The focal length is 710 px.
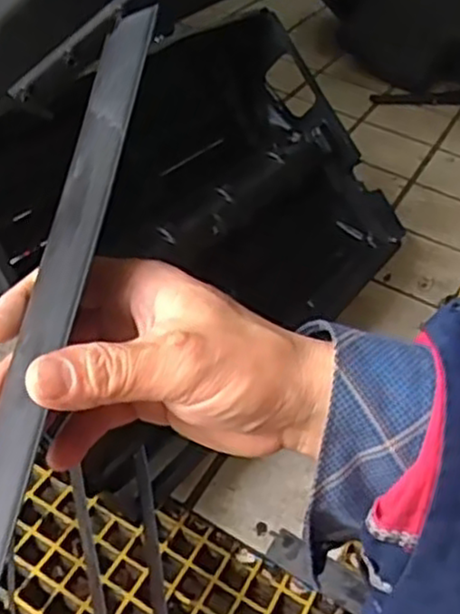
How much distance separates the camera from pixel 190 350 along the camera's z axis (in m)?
0.302

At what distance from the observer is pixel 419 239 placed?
1599 mm

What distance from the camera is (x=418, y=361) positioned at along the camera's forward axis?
1.122 feet

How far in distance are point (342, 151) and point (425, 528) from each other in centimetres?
112.6

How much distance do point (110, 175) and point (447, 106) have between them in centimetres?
198.2

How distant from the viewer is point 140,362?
0.975 feet

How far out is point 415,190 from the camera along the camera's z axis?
5.743 ft

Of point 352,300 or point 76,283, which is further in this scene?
point 352,300

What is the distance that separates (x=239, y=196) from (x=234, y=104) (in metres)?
0.278

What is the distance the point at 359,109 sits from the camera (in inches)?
81.11

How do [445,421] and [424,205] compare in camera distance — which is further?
[424,205]

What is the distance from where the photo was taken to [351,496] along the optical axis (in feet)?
1.128

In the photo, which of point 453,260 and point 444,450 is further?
point 453,260

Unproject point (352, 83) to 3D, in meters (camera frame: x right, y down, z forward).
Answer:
(0.381, -0.695, 2.160)

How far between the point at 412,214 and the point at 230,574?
97.6cm

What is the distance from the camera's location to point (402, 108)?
2.068 meters

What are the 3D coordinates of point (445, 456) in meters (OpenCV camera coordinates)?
(0.094, 0.064, 0.323)

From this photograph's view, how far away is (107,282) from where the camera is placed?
351mm

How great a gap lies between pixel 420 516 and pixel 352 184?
1.122 metres

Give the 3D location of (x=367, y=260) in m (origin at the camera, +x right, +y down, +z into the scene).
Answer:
(0.265, -0.094, 1.384)

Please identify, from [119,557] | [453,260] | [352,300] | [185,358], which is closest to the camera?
[185,358]

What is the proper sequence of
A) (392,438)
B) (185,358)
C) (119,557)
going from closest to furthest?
1. (185,358)
2. (392,438)
3. (119,557)

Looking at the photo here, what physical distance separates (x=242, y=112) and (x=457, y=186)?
708 mm
